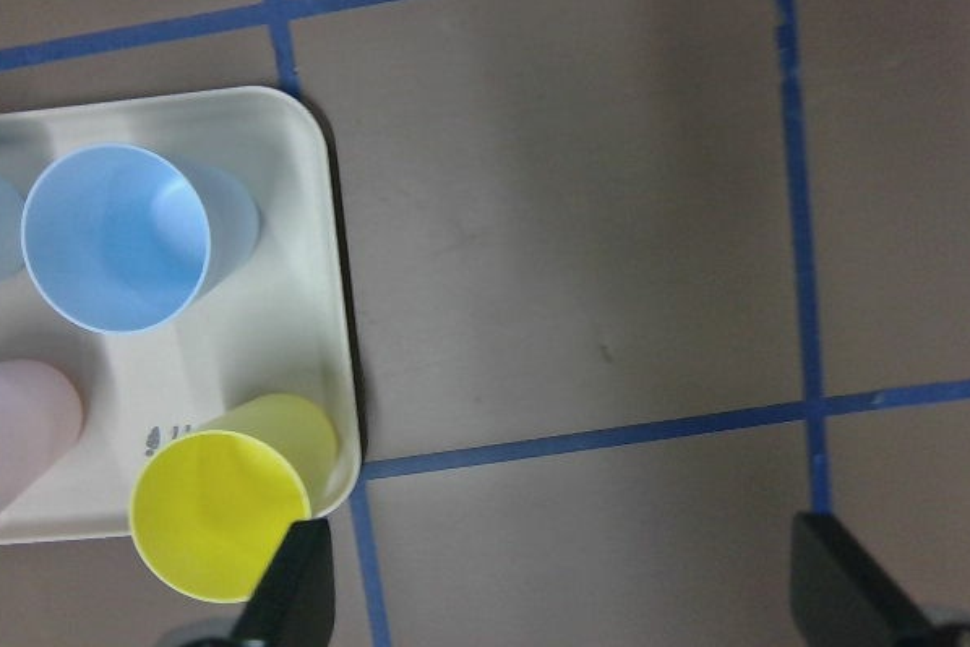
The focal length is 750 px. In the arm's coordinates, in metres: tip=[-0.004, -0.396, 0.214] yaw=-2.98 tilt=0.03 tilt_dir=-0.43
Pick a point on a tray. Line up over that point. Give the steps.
Tray: at (265, 331)
Going straight down, the gripper lands at: (537, 329)
Gap right in the image ~ -0.140 m
Gap up in the image ~ 0.001 m
Image right, in the arm's axes = (cos(yaw), sin(yaw)) = (cos(-2.98), sin(-2.98)) = (-0.987, -0.161)
Image up, in the arm's axes = (-sin(yaw), cos(yaw)) = (0.161, -0.987)
Move = gap right * image right + gap up * image up = -0.140 * (-0.987, -0.161) + 0.001 * (0.161, -0.987) = (0.138, 0.022) m
Goal = tip + move = (-0.004, -0.396) + (0.138, 0.022) = (0.134, -0.374) m
Distance to move = sqrt(0.138**2 + 0.022**2) = 0.140 m
Lined up before the move (within 0.02 m)? 0.140 >= 0.02, so no
